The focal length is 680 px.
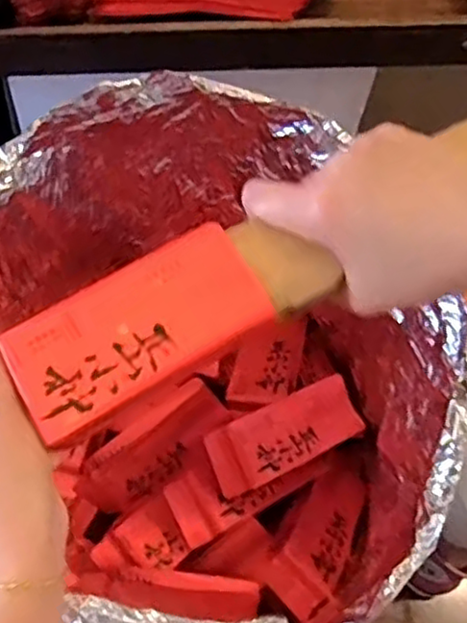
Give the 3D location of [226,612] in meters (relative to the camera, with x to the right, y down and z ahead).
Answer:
(-0.006, 0.232, 0.525)

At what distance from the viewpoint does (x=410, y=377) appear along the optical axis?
0.47 m

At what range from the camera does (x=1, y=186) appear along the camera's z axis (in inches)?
17.48

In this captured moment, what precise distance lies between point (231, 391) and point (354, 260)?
322mm

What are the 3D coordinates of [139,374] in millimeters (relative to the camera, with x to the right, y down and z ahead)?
(-42, 28, 302)

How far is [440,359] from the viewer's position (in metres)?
0.43

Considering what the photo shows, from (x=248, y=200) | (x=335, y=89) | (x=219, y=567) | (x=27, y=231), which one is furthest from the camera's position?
(x=335, y=89)

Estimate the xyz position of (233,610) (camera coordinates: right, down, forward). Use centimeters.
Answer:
(-0.1, 23.1, 52.6)

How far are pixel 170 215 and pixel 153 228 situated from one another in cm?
2.0

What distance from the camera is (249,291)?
1.043 ft

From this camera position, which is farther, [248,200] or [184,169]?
[184,169]

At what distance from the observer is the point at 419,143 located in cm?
32.6

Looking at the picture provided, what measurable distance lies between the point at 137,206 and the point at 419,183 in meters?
0.31

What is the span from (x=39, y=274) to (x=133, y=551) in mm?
242

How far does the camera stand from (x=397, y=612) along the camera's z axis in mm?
803

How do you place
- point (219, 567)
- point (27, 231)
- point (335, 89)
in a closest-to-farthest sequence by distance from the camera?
point (27, 231), point (219, 567), point (335, 89)

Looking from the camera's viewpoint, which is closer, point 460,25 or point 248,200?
point 248,200

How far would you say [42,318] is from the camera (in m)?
0.31

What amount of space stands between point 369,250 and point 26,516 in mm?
186

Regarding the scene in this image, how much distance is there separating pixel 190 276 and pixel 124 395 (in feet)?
0.21

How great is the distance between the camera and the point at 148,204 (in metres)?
0.58

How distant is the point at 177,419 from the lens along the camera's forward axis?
566mm

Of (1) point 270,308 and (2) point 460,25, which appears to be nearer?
(1) point 270,308
